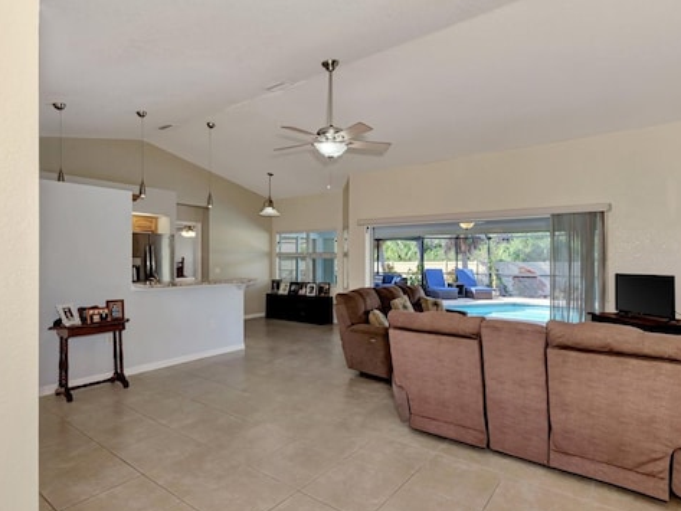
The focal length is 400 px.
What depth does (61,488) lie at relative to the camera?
7.94 ft

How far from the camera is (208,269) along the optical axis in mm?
8451

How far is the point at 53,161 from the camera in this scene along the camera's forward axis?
20.2 ft

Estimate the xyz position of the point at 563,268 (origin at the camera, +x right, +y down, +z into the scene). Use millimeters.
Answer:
(3144, 184, 5588)

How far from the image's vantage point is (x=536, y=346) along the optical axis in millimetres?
2530

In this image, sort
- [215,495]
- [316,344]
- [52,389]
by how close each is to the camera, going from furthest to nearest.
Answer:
[316,344]
[52,389]
[215,495]

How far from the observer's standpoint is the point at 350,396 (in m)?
4.02

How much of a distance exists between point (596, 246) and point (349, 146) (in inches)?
149

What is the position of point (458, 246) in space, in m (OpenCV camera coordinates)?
(3.70, -0.27, 12.44)

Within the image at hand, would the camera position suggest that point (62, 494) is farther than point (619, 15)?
No

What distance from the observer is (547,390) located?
251cm

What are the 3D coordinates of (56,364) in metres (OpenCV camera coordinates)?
(-3.00, 1.16, 4.23)

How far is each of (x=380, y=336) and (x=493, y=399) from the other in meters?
1.86

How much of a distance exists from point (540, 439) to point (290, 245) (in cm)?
776

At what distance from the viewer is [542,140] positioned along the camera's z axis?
215 inches

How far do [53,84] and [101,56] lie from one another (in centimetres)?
103

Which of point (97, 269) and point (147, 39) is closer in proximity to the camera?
point (147, 39)

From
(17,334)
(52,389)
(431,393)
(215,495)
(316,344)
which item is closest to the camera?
(17,334)

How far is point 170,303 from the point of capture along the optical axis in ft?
17.0

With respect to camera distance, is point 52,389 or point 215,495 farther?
point 52,389

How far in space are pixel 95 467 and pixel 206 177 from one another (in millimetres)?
6624

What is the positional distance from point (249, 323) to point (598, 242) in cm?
653

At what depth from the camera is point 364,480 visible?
8.18ft
